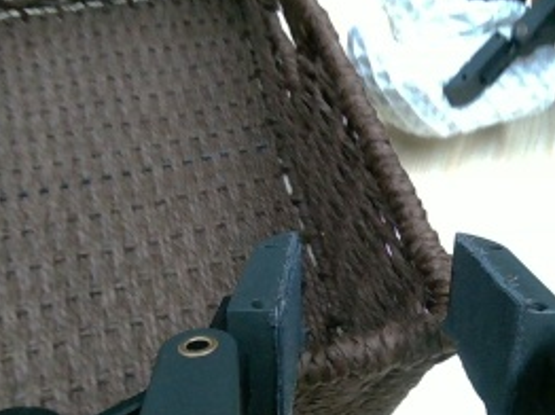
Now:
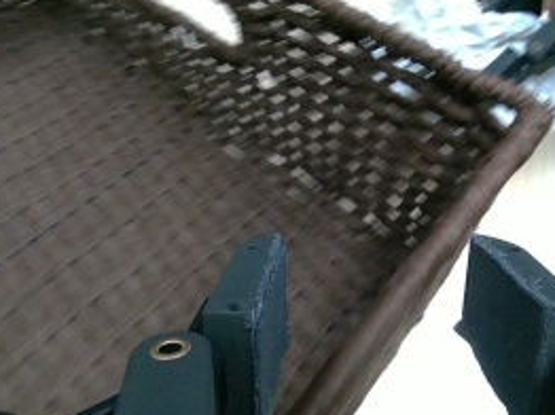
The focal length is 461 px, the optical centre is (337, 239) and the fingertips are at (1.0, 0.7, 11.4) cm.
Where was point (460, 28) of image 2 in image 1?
[450, 17]
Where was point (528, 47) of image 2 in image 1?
[514, 31]
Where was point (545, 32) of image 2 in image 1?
[529, 16]
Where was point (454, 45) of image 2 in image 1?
[445, 34]
